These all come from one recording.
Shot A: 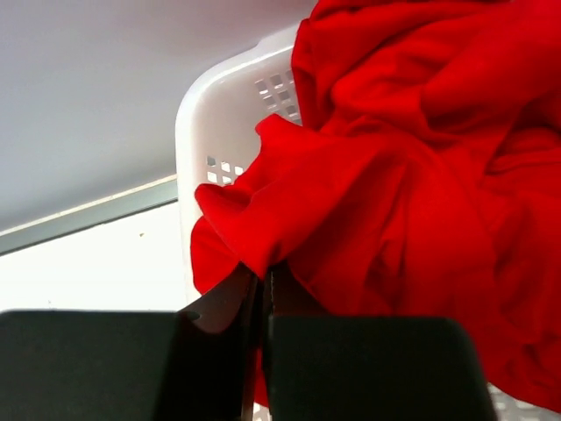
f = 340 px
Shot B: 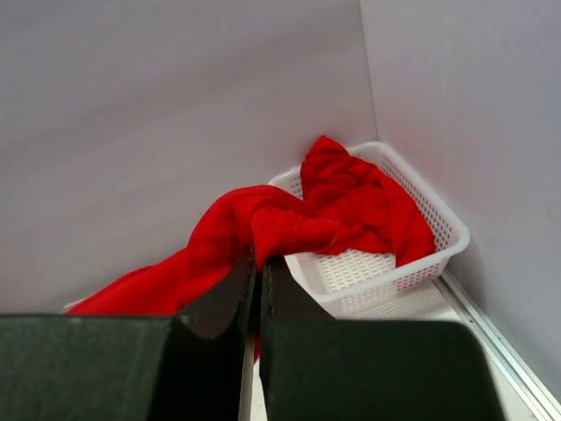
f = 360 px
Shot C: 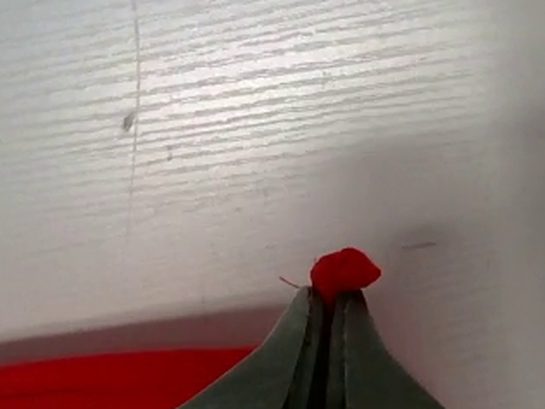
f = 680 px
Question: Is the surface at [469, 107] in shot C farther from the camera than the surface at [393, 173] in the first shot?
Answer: Yes

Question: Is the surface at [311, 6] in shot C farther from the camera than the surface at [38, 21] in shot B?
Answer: No

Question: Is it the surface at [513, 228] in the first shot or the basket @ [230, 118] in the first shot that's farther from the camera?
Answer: basket @ [230, 118] in the first shot

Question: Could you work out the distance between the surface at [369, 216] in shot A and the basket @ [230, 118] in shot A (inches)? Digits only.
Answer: 4.6

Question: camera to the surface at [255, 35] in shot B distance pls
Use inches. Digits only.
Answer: 24.1

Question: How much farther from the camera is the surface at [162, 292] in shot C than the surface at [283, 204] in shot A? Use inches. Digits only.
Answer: 3.8

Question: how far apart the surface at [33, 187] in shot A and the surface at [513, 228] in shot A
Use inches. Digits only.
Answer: 15.0

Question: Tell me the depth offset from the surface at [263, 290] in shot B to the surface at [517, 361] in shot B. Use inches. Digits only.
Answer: 15.7

